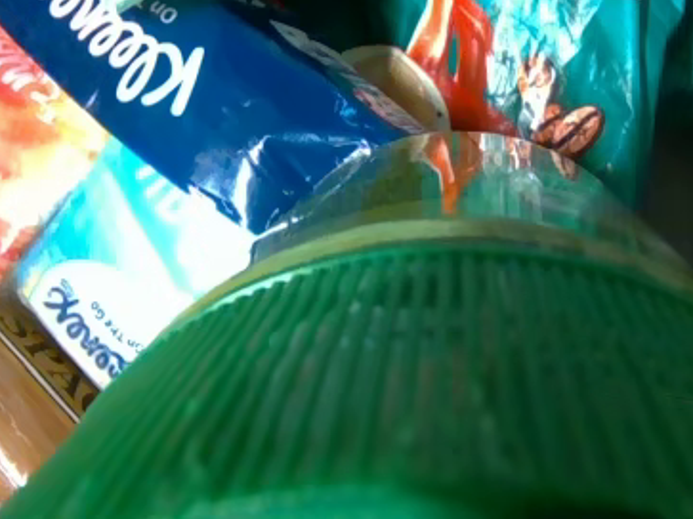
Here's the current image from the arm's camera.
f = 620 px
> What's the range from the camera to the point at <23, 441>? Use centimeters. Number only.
12.7
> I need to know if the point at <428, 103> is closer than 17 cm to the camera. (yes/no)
Yes
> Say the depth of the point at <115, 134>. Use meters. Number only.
0.116
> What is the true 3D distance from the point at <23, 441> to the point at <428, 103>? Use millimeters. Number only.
102
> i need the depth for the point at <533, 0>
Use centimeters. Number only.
11.7
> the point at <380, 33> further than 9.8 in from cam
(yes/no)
No
